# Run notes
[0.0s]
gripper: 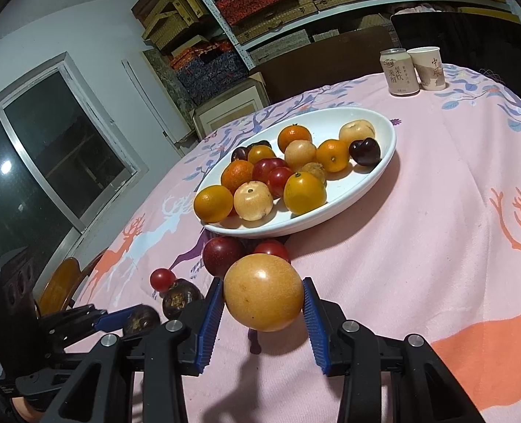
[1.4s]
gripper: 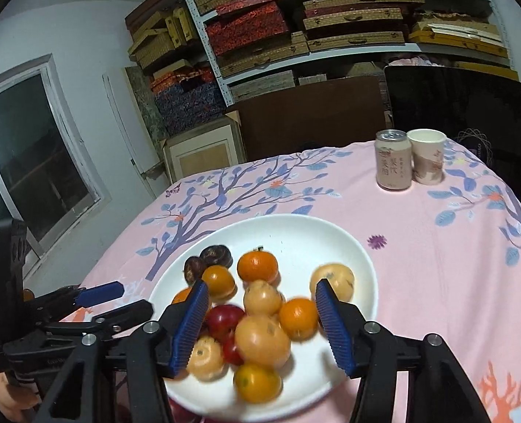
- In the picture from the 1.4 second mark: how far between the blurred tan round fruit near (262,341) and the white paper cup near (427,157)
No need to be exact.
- Around 353 mm, point to point.
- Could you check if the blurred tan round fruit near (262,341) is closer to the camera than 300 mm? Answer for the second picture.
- Yep.
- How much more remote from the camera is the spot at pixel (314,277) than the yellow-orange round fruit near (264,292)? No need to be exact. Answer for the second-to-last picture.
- I'd say 58 mm.
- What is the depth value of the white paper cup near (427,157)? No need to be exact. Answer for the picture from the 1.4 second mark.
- I'd say 282 mm.
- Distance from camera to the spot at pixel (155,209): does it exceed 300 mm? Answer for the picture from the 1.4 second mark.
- Yep.
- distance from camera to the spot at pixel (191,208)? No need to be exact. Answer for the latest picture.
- Maybe 494 mm.
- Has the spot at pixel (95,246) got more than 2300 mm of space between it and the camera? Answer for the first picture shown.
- Nope.
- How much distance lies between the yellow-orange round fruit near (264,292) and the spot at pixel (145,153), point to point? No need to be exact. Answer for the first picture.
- Roughly 1556 mm.
